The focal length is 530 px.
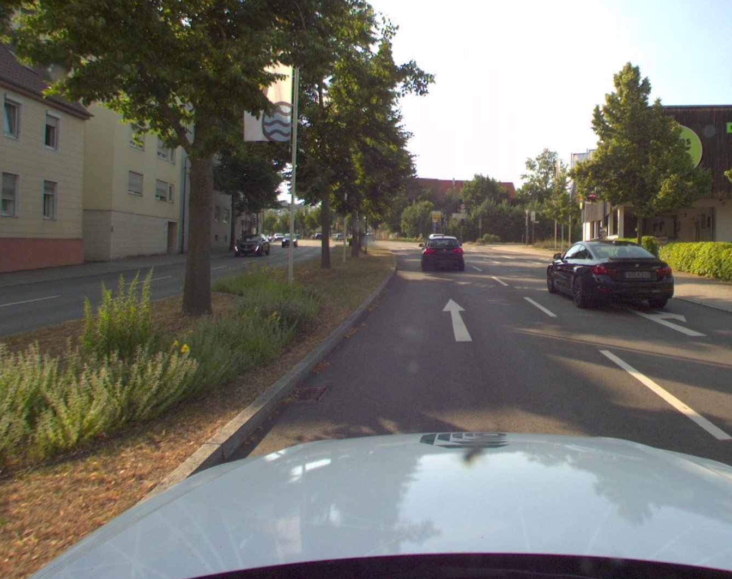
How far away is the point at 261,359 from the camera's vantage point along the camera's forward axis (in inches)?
253

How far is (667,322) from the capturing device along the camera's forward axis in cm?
842

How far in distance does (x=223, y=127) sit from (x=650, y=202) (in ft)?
59.1

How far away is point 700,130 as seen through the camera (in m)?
27.2

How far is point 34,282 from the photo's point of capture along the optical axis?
1992 cm

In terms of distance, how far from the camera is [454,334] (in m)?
8.06

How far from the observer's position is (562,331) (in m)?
7.96

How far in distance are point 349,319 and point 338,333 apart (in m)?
1.22

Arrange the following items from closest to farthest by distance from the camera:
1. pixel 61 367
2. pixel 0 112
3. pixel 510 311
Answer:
1. pixel 61 367
2. pixel 510 311
3. pixel 0 112

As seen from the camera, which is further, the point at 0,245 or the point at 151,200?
the point at 151,200

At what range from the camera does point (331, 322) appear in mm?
8954

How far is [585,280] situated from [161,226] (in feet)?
105

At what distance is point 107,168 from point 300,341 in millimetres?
25992

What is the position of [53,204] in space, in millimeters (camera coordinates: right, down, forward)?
(-12936, -3687, 24916)

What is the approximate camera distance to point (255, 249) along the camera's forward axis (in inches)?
1505

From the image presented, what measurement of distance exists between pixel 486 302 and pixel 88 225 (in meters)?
24.9

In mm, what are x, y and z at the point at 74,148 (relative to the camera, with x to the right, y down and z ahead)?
(-12785, -6432, 26020)

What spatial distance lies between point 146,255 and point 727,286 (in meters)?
31.5

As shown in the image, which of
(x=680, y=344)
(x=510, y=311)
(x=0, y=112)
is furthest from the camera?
(x=0, y=112)

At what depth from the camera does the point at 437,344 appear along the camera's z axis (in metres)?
7.42

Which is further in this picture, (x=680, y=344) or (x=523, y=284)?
(x=523, y=284)

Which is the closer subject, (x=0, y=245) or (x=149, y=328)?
(x=149, y=328)

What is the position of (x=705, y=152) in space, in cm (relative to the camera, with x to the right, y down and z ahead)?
(1977, -774, 2723)
